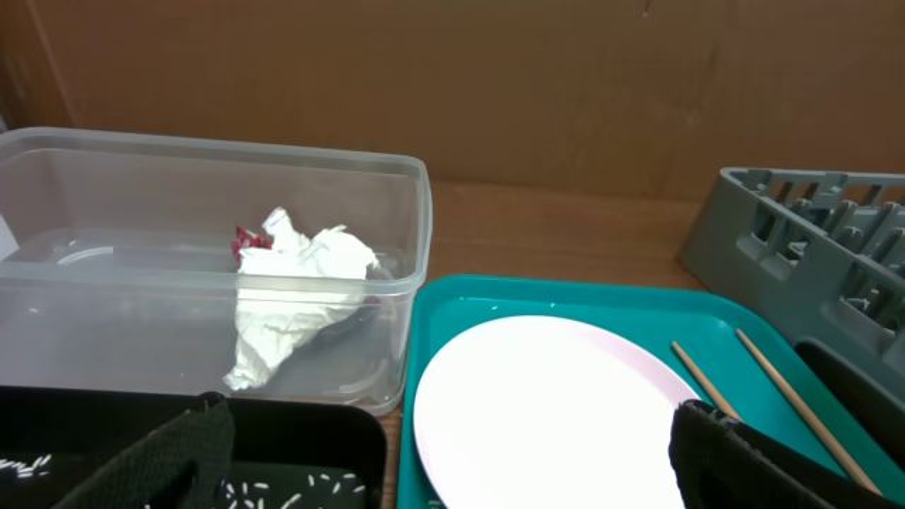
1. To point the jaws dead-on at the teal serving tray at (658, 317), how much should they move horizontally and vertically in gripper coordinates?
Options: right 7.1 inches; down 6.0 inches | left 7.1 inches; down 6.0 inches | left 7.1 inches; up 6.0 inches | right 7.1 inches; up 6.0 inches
right 7.1 inches; down 6.0 inches
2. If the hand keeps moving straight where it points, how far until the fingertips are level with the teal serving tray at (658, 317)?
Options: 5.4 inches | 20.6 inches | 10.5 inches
10.5 inches
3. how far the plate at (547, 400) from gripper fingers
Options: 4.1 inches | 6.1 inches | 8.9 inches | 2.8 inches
8.9 inches
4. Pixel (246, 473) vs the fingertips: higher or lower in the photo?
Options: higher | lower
lower
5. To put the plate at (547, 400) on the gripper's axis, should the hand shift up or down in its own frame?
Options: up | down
down
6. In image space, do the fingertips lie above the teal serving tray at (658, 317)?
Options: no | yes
no
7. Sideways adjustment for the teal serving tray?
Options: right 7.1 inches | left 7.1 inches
right 7.1 inches
